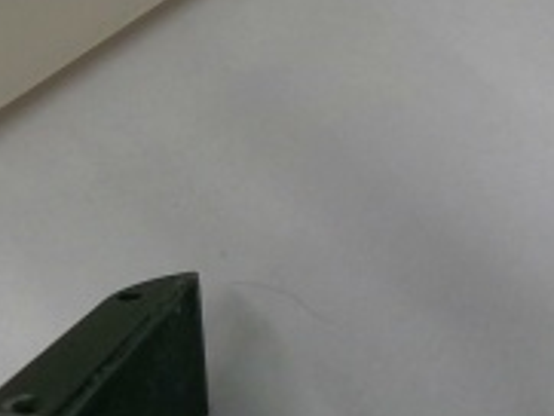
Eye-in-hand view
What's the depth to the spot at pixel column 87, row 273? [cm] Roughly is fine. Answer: 12 centimetres
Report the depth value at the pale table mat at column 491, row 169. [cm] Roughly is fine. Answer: 12 centimetres
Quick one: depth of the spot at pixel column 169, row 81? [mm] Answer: 148 millimetres
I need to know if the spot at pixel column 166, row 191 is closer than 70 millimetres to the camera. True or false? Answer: false
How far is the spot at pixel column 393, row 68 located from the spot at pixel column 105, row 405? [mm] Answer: 95 millimetres
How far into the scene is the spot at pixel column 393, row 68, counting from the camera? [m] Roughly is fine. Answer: 0.14 metres
